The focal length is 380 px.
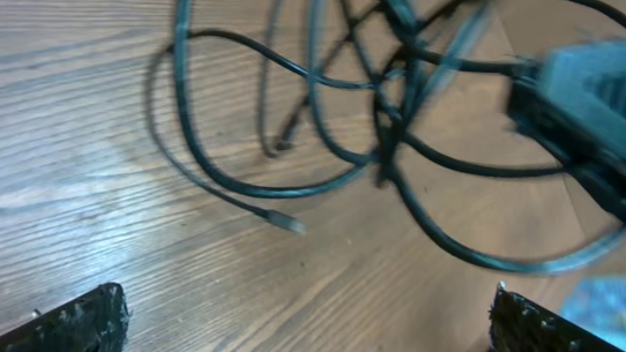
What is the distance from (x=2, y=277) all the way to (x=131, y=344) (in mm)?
96

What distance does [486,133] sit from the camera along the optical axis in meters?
0.656

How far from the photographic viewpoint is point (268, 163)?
1.260ft

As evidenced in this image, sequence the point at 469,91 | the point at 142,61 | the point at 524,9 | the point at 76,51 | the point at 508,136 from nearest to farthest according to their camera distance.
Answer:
the point at 76,51
the point at 142,61
the point at 469,91
the point at 508,136
the point at 524,9

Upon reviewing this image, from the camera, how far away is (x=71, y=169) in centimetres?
28.2

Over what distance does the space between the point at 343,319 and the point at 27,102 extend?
0.340 meters

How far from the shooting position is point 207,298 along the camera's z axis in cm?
31.9

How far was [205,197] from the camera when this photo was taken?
13.27 inches

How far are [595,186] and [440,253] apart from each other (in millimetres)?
394

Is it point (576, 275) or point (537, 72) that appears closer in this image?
point (537, 72)

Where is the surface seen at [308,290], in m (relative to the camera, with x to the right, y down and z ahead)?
(-0.004, 0.115, 0.378)

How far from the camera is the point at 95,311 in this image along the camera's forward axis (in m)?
0.082

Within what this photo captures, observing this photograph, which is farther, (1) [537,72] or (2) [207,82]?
(2) [207,82]

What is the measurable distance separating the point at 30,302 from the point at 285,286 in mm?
199

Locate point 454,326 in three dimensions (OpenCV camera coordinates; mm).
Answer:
(186, 198, 492)

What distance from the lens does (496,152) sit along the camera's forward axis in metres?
0.658

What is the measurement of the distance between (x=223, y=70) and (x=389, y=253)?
0.922ft

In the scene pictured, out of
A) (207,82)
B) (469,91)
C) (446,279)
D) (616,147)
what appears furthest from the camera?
(469,91)

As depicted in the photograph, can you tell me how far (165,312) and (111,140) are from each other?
0.145m

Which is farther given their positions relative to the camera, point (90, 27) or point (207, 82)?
point (207, 82)

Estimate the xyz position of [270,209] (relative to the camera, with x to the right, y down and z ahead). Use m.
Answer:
(-0.042, 0.033, 0.373)

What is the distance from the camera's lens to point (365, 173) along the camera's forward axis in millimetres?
461

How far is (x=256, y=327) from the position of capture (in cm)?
33.8
